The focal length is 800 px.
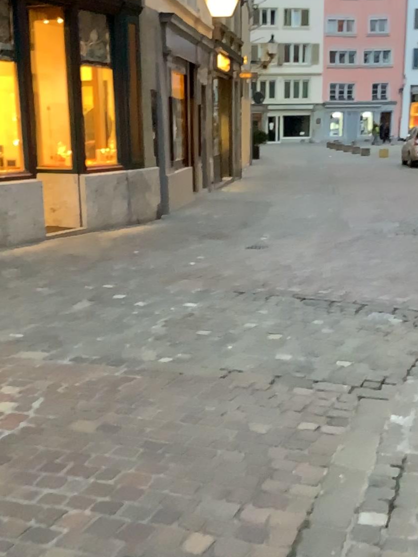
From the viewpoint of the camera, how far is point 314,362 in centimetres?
449

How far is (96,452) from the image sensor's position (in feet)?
10.5

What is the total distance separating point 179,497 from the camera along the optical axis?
2799 millimetres

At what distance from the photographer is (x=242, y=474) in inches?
118

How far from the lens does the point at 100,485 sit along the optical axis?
2879 millimetres

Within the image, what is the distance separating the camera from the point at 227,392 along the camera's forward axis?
394 centimetres

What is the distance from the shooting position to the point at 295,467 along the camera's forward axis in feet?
10.1

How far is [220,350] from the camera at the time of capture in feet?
15.3

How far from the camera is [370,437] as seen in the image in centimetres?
340
